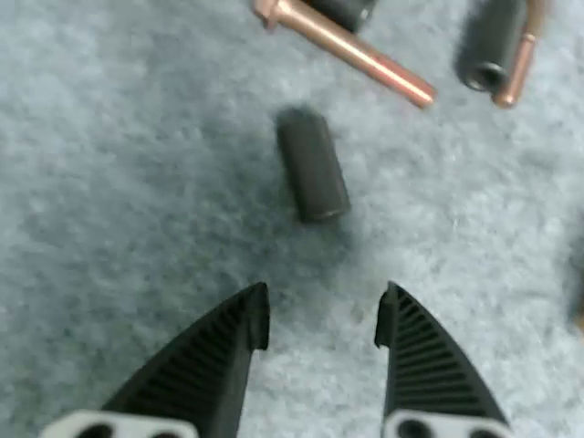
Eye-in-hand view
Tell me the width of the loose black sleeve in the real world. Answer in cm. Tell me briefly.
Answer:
My estimate is 1.8cm.
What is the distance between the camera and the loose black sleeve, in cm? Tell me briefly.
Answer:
About 13.5cm.
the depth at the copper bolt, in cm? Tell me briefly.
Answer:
The camera is 14.6cm from the copper bolt.
